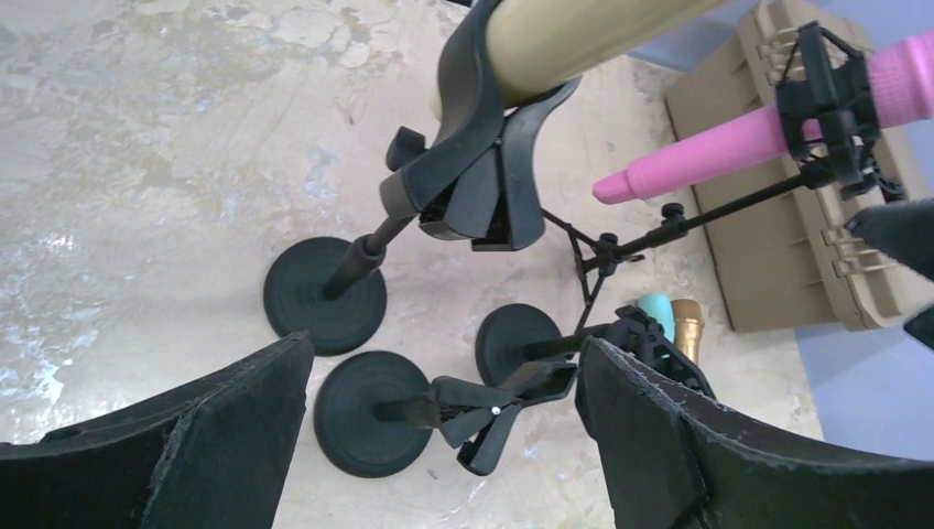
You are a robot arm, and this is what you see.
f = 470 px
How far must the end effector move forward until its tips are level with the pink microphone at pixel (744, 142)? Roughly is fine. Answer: I'd say 7 in.
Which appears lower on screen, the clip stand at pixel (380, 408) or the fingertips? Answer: The clip stand at pixel (380, 408) is lower in the photo.
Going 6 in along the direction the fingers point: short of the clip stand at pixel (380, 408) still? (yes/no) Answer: no
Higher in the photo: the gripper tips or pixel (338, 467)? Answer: In the photo, the gripper tips appear higher than pixel (338, 467).
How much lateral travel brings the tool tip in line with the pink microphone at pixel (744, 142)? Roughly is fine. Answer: Roughly 7 in to the right for the pink microphone at pixel (744, 142).
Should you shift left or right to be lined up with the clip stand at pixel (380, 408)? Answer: The clip stand at pixel (380, 408)? left.
